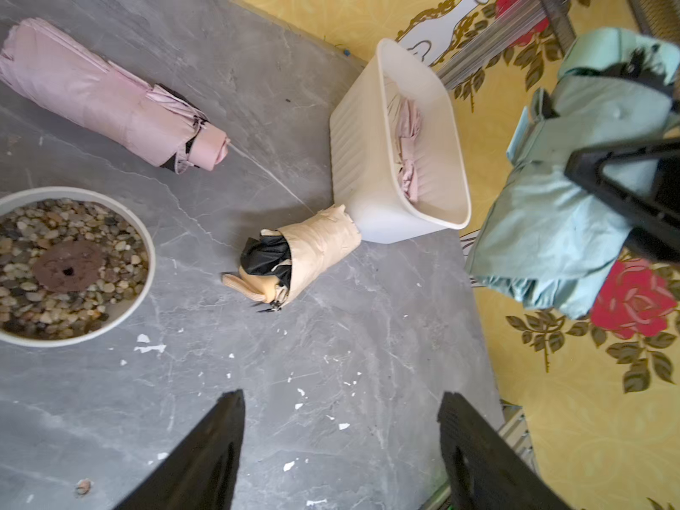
- Looking through the wrist camera, on which side of the gripper would you not find the pink umbrella at (45, 66): left or right?
- Right.
- If a hand at the photo's centre reaches for the pink umbrella at (45, 66), does it go left or right?
- Left.
